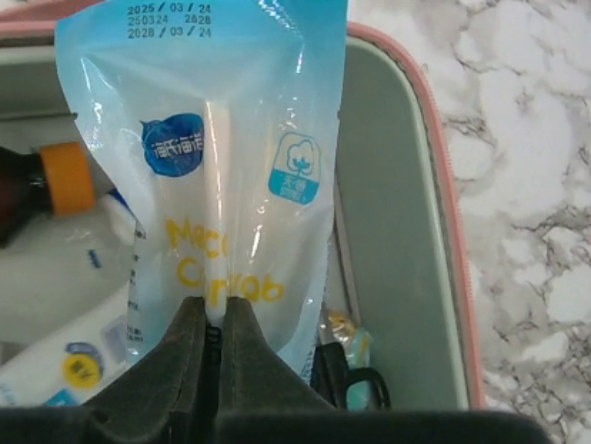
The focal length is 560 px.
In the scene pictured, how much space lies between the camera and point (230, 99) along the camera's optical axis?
0.449 ft

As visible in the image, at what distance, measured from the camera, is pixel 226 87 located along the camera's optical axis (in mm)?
137

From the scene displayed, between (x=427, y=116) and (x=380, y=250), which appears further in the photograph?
(x=380, y=250)

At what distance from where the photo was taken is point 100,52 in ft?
0.44

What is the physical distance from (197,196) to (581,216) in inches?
13.05

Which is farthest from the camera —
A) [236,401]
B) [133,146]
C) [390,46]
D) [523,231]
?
[523,231]

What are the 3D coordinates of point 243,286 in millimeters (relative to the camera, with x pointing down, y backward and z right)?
(16, -141, -13)

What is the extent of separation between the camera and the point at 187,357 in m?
0.10

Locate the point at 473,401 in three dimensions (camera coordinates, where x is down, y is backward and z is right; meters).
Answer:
(0.075, -0.238, 0.074)

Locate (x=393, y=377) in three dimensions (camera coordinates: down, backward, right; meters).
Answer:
(0.076, -0.275, 0.047)

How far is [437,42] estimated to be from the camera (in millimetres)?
344

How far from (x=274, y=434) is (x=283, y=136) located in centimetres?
11.4

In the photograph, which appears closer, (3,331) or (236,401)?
(236,401)

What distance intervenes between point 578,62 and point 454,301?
0.802 ft

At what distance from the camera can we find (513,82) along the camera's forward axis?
0.37 meters

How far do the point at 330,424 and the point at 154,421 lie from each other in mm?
43

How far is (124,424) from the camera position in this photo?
0.07m

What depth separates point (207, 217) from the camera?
13.0 centimetres

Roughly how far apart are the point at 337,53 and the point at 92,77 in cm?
6.1

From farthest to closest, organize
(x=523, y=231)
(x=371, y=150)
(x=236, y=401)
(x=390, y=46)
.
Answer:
1. (x=523, y=231)
2. (x=371, y=150)
3. (x=390, y=46)
4. (x=236, y=401)

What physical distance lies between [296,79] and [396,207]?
0.13m

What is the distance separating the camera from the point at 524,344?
1.185ft

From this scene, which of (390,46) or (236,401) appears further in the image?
(390,46)
